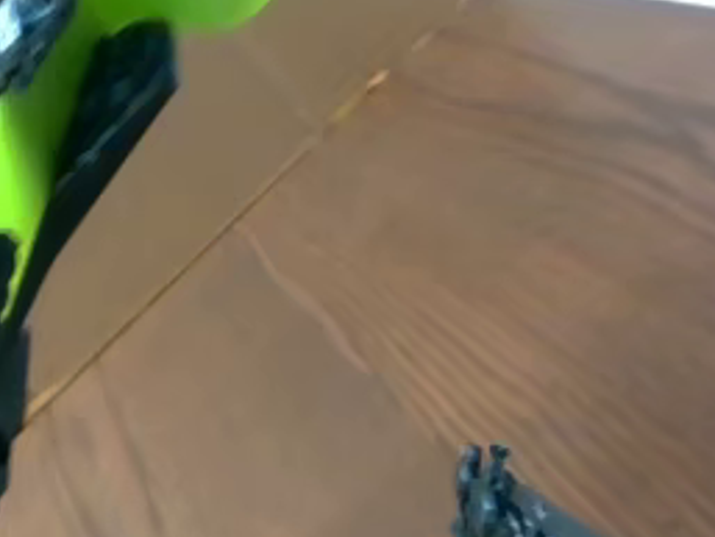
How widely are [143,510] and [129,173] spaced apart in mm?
310

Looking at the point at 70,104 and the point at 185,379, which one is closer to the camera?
the point at 70,104

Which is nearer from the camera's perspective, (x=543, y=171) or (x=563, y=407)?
(x=563, y=407)

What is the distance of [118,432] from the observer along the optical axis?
2.530 ft

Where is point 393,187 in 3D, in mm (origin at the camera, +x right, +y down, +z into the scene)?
(26, -67, 773)

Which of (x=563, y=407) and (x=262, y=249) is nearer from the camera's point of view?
(x=563, y=407)

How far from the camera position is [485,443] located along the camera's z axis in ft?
1.84

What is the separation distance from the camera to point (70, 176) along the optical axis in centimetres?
12.0

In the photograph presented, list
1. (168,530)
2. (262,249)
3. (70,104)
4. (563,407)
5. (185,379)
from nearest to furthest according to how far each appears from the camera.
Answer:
(70,104)
(563,407)
(168,530)
(185,379)
(262,249)

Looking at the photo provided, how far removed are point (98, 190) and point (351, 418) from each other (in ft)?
1.71

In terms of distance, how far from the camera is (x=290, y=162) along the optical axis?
88.8 cm

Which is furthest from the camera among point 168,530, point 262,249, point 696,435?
point 262,249

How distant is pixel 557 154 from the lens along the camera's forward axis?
27.05 inches

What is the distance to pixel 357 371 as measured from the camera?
25.90 inches

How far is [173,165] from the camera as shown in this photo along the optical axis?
837 millimetres

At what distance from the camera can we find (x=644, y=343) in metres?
0.55

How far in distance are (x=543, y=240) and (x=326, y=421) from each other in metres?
0.19

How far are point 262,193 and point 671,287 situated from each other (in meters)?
0.43

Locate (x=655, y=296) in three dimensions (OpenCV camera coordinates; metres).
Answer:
(0.162, 0.015, 0.565)

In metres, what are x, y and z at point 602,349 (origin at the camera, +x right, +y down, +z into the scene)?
(0.133, 0.045, 0.559)

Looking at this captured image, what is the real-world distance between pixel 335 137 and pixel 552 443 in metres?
0.43

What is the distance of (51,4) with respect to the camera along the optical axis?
0.11 metres

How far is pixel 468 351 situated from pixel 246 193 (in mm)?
343
